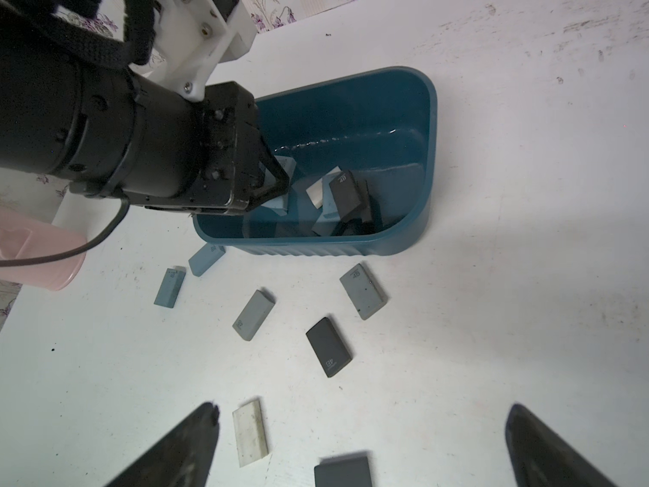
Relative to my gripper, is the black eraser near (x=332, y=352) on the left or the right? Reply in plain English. Left.
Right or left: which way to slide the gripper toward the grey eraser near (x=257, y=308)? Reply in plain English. Left, judging by the image.
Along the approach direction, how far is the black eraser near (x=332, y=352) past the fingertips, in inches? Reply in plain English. 5 inches in the pointing direction.
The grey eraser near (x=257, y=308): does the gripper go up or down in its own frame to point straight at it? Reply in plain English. For pointing at the grey eraser near (x=257, y=308), the required vertical shift in the gripper's frame is down.
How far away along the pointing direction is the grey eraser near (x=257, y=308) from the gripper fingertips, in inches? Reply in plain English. 7 inches in the pointing direction.
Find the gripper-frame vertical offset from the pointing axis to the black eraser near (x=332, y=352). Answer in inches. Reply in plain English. The up/down move of the end effector in its own frame that lines it up with the black eraser near (x=332, y=352) is 4 inches down.
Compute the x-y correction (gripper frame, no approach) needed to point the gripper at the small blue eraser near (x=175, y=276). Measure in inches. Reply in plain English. The in-plane displacement from the gripper axis to the small blue eraser near (x=175, y=276) amounts to 9 inches left and 4 inches down.
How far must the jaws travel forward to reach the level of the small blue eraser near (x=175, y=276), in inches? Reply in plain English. Approx. 10 inches.
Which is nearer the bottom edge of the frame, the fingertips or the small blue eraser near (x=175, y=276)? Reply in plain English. The fingertips are closer to the bottom edge than the small blue eraser near (x=175, y=276).
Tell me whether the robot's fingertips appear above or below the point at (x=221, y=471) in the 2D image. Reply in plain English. In the 2D image, the robot's fingertips are above the point at (x=221, y=471).
